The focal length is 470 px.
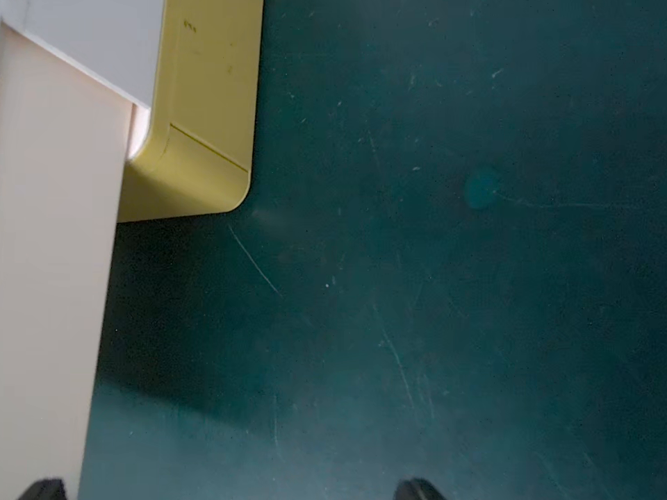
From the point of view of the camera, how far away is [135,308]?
0.249 meters

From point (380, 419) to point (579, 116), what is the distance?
0.409ft

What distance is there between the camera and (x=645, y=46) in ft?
0.622

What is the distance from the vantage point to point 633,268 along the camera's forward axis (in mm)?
178

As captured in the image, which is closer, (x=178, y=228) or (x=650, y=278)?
(x=650, y=278)

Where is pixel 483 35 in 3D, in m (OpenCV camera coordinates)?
(0.057, -0.081, 0.210)

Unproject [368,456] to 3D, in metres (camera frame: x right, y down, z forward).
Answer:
(0.012, 0.075, 0.193)

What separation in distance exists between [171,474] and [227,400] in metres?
0.048

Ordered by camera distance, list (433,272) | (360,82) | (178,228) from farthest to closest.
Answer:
(178,228), (360,82), (433,272)

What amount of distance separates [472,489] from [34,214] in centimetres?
17.1

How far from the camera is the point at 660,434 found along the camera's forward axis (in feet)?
0.549

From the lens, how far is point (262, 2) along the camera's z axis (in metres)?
0.253

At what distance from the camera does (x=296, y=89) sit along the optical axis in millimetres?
238

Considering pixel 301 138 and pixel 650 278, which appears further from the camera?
pixel 301 138

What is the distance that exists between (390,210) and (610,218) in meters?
0.071

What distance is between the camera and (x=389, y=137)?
216 mm

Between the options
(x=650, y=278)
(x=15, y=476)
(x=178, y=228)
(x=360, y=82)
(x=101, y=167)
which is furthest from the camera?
(x=178, y=228)

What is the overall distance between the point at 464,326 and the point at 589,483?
0.055 m

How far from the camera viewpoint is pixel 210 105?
20.3 cm

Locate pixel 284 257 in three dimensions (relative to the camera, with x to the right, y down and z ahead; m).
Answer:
(-0.024, 0.003, 0.223)

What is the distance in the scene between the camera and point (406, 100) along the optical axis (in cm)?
21.7

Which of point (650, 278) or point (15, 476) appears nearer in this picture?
point (15, 476)

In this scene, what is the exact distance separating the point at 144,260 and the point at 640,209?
217mm
